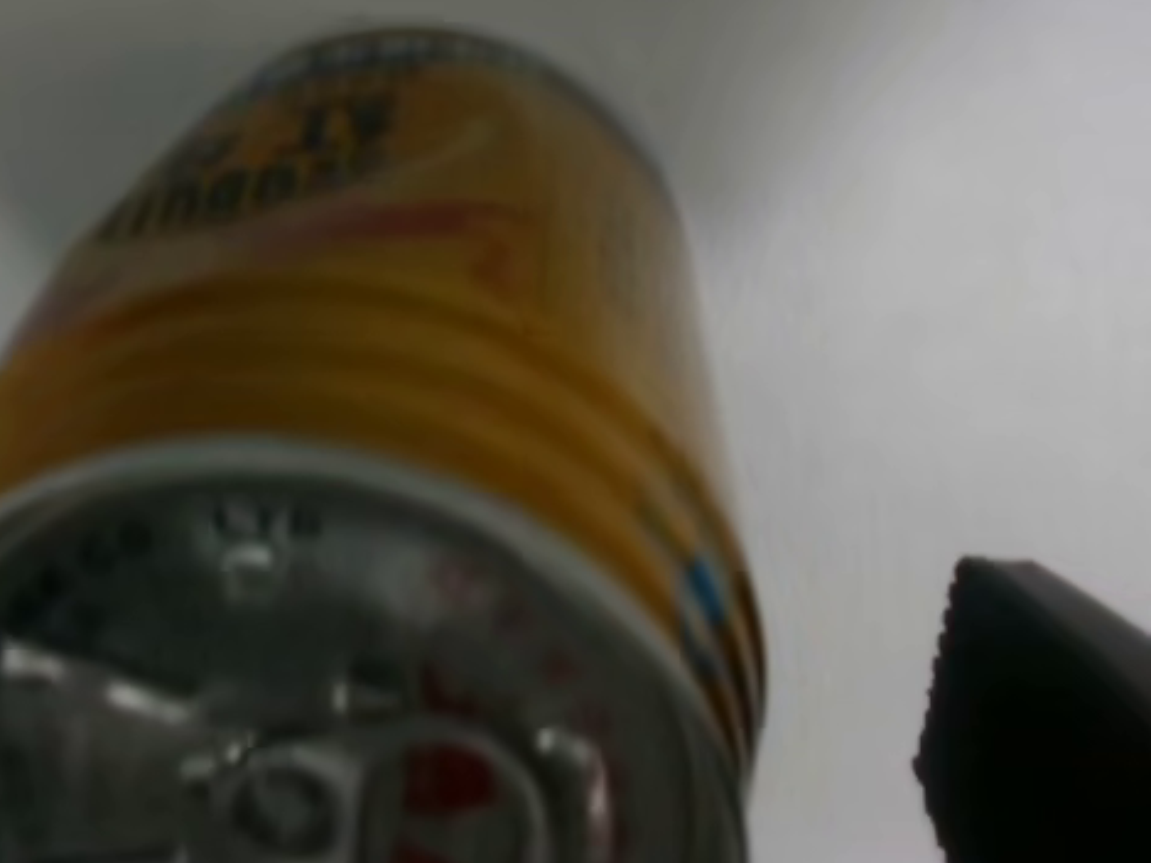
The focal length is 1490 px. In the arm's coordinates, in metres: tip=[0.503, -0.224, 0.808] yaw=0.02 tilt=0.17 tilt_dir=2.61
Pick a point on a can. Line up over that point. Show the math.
Can: at (320, 555)
Where the gripper would land: (401, 670)
Offset right in the image: about -0.003 m
Offset up in the image: about 0.024 m
Image right, in the arm's axes = (cos(yaw), sin(yaw)) = (cos(0.02), sin(0.02)) = (1.000, 0.020)
Image up, in the arm's axes = (-sin(yaw), cos(yaw)) = (-0.020, 1.000)
Move = offset right * image right + offset up * image up = -0.003 * (1.000, 0.020) + 0.024 * (-0.020, 1.000) = (-0.003, 0.024) m
New position = tip + move = (0.503, -0.224) + (-0.003, 0.024) = (0.500, -0.200) m
Length of the move = sqrt((-0.003)^2 + 0.024^2) = 0.024 m
Lined up before the move (within 0.02 m)? 0.024 >= 0.02, so no
